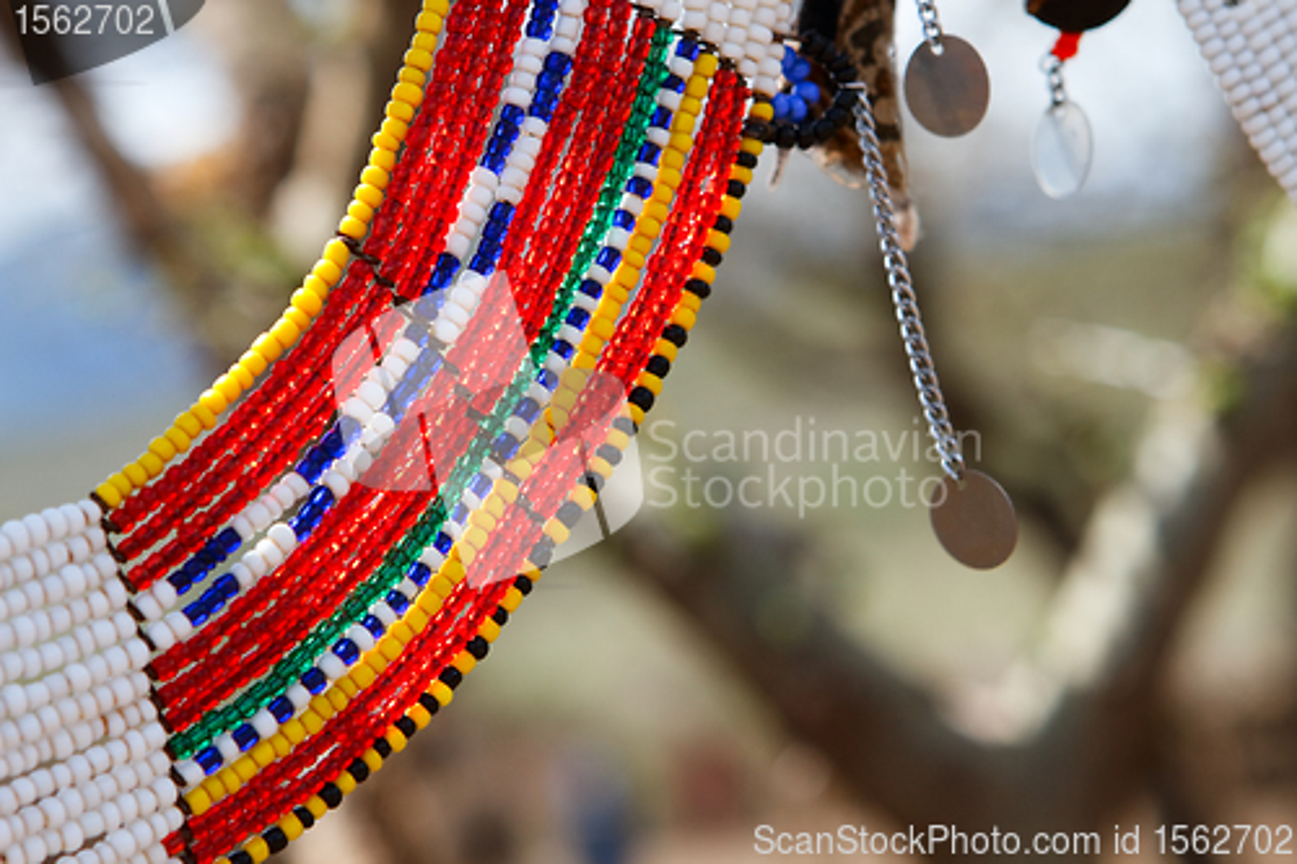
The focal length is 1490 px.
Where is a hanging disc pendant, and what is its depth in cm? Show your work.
Location: (948, 86)
Opposite edges: (942, 37), (953, 136)
Apparent size = sqrt((953 - 942)**2 + (136 - 37)**2) = 100 px
True size ~ 1.2 cm
Depth = focal length * true size / apparent size = 1490 * 1.2 / 100 = 17.9 cm
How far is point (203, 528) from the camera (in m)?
0.17
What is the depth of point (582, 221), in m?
0.18
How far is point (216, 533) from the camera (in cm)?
16.6
